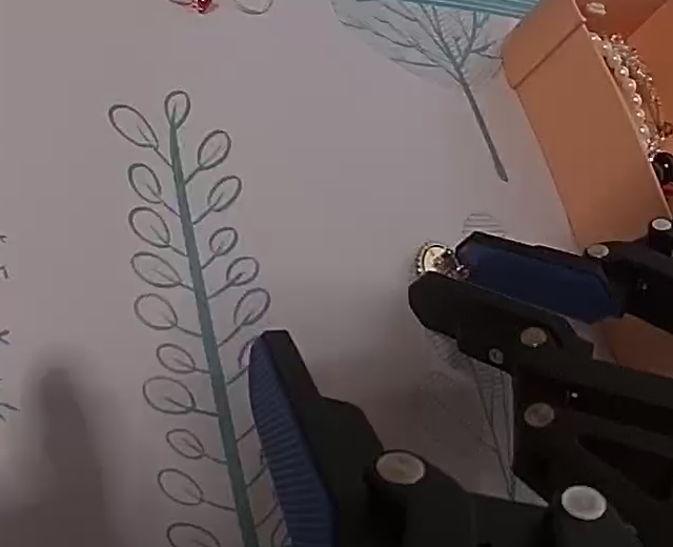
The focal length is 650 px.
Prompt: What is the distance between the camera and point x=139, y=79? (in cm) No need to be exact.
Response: 19 cm

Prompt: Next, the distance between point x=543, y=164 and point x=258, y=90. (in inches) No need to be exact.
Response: 5 in

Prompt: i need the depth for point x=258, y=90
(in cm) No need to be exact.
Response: 21 cm

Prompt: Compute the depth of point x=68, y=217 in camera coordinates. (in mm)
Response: 165 mm

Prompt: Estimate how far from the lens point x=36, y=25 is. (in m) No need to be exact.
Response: 0.18 m

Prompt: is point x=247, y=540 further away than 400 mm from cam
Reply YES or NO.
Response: NO

